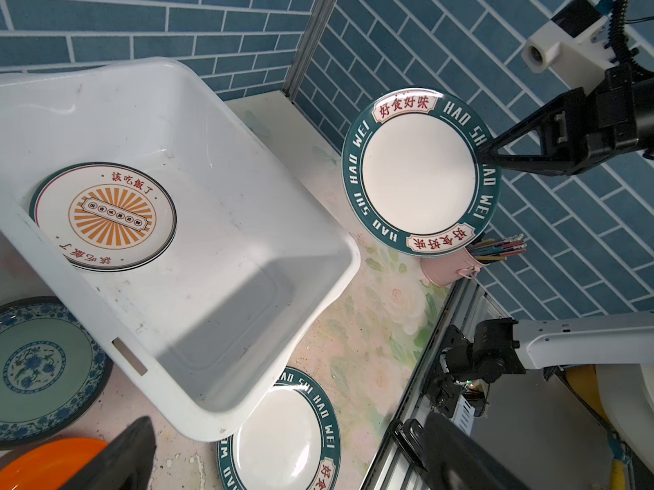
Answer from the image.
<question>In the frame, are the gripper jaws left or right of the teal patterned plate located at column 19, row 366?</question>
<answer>right</answer>
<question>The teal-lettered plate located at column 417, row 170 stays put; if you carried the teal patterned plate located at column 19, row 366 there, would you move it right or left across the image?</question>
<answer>right</answer>
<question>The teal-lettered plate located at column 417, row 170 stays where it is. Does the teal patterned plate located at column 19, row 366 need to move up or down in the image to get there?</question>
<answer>up</answer>
